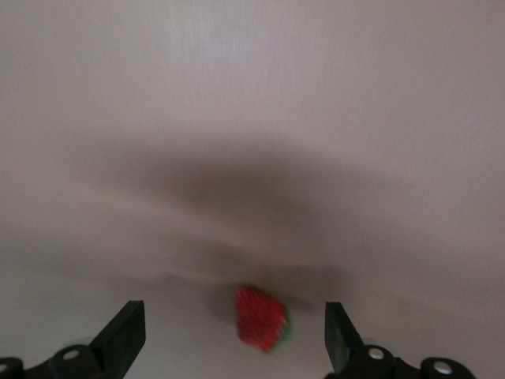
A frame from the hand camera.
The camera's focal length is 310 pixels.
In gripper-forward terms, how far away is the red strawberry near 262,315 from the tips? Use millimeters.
11 mm
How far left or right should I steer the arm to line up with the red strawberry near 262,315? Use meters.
0.015 m to the right
